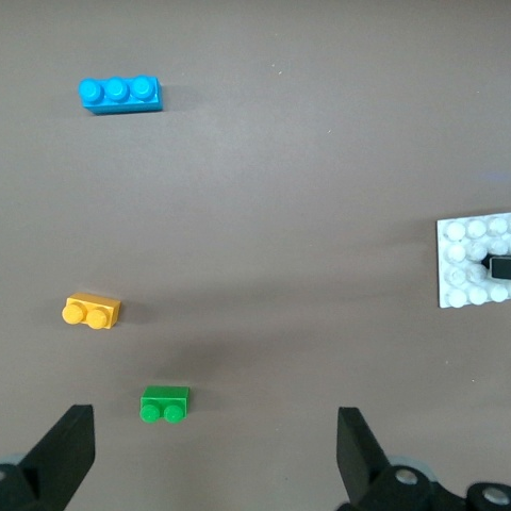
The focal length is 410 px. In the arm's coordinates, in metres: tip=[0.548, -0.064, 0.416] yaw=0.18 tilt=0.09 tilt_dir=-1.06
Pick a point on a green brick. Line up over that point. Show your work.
Green brick: pixel (166, 404)
Going straight down, the gripper lands at: (228, 253)
Offset right in the image ≈ -0.089 m
Offset up in the image ≈ -0.201 m
Image right, in the arm's axes = (cos(yaw), sin(yaw)) = (cos(0.18), sin(0.18)) = (0.984, 0.179)
Image up, in the arm's axes = (-sin(yaw), cos(yaw)) = (-0.179, 0.984)
Move = offset right × image right + offset up × image up = -0.089 × (0.984, 0.179) + (-0.201) × (-0.179, 0.984) = (-0.052, -0.214) m
Goal = tip + move = (0.548, -0.064) + (-0.052, -0.214) = (0.496, -0.278) m
Distance to move = √((-0.052)² + (-0.214)²) = 0.220 m
Lined up already (within 0.02 m)? 0.220 ≥ 0.02, so no
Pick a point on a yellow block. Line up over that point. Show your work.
Yellow block: pixel (95, 311)
Going straight down, the gripper lands at: (228, 253)
Offset right in the image ≈ -0.174 m
Offset up in the image ≈ -0.064 m
Image right, in the arm's axes = (cos(yaw), sin(yaw)) = (cos(0.18), sin(0.18)) = (0.984, 0.179)
Image up, in the arm's axes = (-sin(yaw), cos(yaw)) = (-0.179, 0.984)
Move = offset right × image right + offset up × image up = -0.174 × (0.984, 0.179) + (-0.064) × (-0.179, 0.984) = (-0.160, -0.094) m
Goal = tip + move = (0.548, -0.064) + (-0.160, -0.094) = (0.388, -0.158) m
Distance to move = √((-0.160)² + (-0.094)²) = 0.186 m
Lined up already (within 0.02 m)? 0.186 ≥ 0.02, so no
